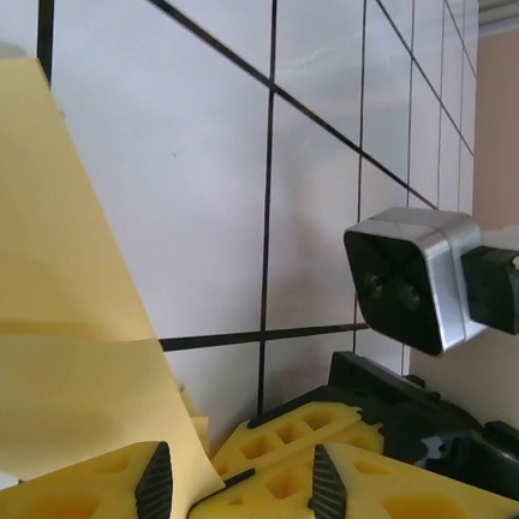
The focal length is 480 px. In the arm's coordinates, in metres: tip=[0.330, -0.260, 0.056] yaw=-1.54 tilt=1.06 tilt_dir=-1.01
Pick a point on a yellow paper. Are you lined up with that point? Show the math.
Yellow paper: pixel (30, 405)
Where the gripper would land if it went straight down: (92, 427)
Offset right in the image ≈ -0.016 m
Offset up in the image ≈ 0.008 m
Image right, in the arm's axes = (cos(yaw), sin(yaw)) = (cos(-1.54), sin(-1.54)) = (0.031, -1.000)
Image up, in the arm's axes = (-sin(yaw), cos(yaw)) = (1.000, 0.031)
Move = offset right * image right + offset up * image up = -0.016 * (0.031, -1.000) + 0.008 * (1.000, 0.031) = (0.008, 0.016) m
Goal = tip + move = (0.330, -0.260) + (0.008, 0.016) = (0.338, -0.244) m
Distance to move = sqrt(0.008^2 + 0.016^2) = 0.018 m
Lined up (within 0.02 m)? 0.018 < 0.02, so yes
